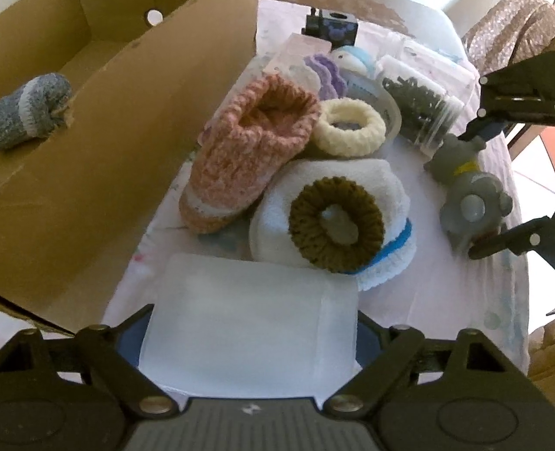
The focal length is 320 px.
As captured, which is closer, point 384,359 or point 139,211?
point 384,359

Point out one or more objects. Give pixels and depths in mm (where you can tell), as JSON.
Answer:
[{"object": "brown ring", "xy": [337, 222]}, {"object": "pink knitted bootie", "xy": [250, 158], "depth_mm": 128}, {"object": "grey knitted bootie", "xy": [29, 110], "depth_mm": 192}, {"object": "translucent white plastic box", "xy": [250, 323], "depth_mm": 122}, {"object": "cardboard box", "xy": [88, 172], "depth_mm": 112}]

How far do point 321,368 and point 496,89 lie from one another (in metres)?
0.214

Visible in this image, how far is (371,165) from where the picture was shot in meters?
0.154

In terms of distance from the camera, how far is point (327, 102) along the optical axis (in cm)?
16.9

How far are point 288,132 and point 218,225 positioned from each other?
0.198 feet

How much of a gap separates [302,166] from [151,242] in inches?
3.92

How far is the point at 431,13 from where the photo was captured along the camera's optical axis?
433 mm

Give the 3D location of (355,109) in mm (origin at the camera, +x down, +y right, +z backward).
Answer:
(-65, 45, -172)

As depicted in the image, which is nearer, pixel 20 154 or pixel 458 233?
pixel 458 233

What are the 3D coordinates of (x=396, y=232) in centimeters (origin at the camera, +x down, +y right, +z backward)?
(0.3, 6.0, -15.6)

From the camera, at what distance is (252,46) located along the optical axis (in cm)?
26.6

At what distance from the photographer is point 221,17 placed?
17.3cm

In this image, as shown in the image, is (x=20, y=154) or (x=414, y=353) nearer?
(x=414, y=353)

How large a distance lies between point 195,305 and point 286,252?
48mm

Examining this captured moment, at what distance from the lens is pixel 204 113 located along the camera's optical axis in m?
0.213

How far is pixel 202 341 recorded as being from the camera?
0.117 meters

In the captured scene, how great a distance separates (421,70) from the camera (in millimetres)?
300
